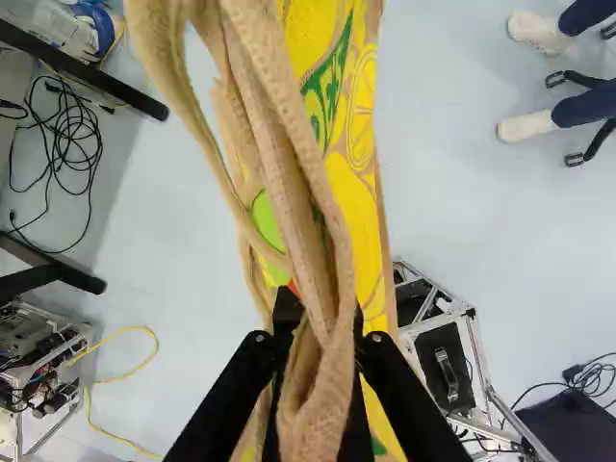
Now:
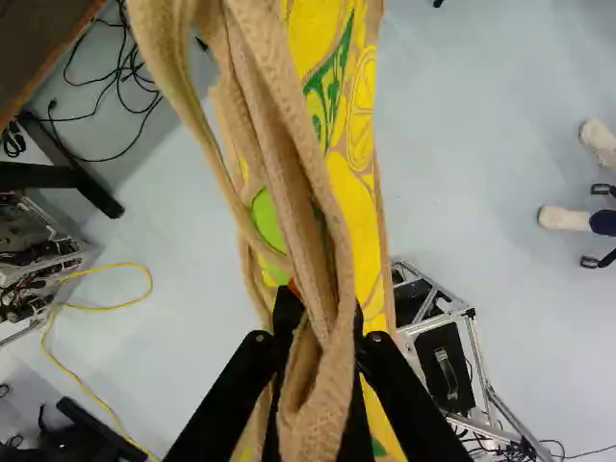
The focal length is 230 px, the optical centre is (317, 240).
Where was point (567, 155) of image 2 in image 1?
[503, 60]
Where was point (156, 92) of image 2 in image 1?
[89, 169]
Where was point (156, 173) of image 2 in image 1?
[118, 240]
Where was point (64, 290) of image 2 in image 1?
[88, 369]
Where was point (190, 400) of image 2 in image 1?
hidden
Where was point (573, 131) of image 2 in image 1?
[502, 30]
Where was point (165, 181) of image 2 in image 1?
[128, 244]
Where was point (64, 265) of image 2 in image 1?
[72, 349]
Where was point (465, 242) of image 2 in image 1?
[431, 190]
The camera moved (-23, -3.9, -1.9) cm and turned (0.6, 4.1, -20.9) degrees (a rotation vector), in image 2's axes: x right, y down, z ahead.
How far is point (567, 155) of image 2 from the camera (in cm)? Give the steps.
In image 1: (503, 60)
Lens distortion: too large to triangulate
Depth: about 106.7 cm
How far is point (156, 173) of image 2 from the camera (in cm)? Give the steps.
In image 1: (118, 240)
Lens distortion: small
Without the rotation = (118, 240) rotated by (-0.6, -4.1, 20.9) degrees = (102, 164)
Disparity in x = 102 - 156 = -54 px
Pixels from centre = 102 - 317 = -215 px
Depth = (focal length * move right - pixels from centre * move ahead) / disparity = (230 * (-23) - (-215) * (-1.9)) / (-54) = (-5290 - 408.5) / (-54) = -5698.5 / (-54) = 105.5 cm
